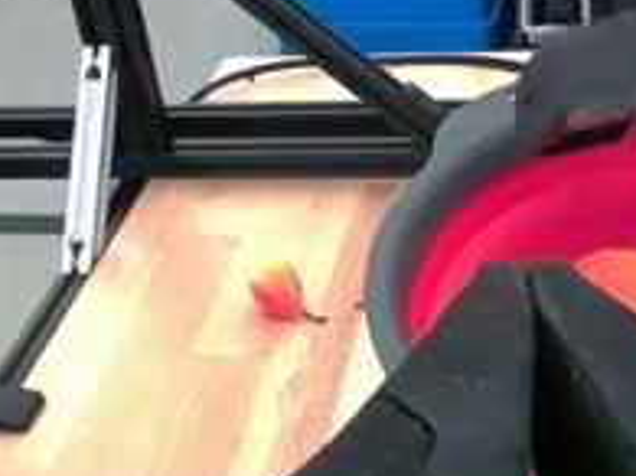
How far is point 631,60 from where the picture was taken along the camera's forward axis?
0.781ft

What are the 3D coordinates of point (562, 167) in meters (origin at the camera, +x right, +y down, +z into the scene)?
(0.086, -0.025, 0.364)

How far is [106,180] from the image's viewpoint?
28.35 inches

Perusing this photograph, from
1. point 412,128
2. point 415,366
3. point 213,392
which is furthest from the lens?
point 412,128

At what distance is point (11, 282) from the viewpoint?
225.0cm

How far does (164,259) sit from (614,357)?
63.4cm

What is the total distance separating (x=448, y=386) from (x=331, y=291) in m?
0.572

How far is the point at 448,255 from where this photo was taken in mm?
339

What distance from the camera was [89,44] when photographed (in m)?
0.718

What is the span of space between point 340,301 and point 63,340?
166 mm

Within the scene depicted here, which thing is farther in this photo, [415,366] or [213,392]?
[213,392]

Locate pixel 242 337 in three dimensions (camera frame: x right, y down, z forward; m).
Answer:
(-0.041, 0.056, 0.627)

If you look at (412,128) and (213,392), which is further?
(412,128)

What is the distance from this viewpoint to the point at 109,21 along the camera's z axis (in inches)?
27.78

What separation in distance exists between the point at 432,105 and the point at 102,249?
0.240 metres

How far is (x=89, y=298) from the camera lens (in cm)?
68.0

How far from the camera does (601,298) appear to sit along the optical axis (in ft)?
0.308

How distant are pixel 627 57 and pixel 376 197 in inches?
19.10

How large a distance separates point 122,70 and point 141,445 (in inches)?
10.84

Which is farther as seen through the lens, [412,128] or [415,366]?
[412,128]

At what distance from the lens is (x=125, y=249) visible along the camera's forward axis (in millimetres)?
717

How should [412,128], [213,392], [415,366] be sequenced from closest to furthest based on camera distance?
[415,366]
[213,392]
[412,128]

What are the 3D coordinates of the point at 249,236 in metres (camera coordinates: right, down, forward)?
(-0.043, -0.003, 0.709)
